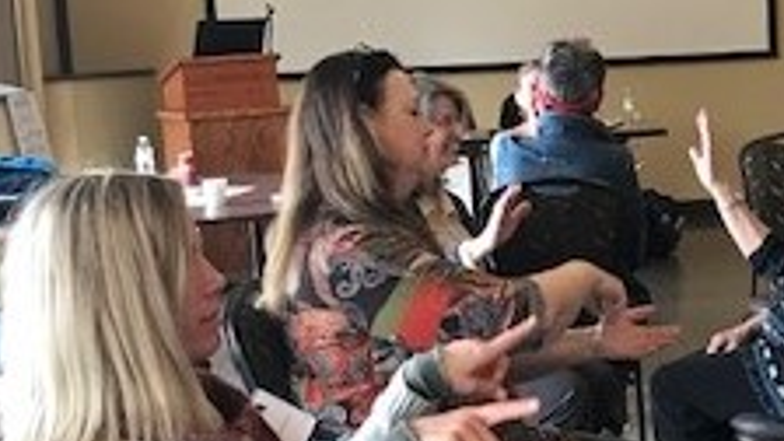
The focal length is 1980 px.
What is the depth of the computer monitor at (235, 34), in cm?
934.0
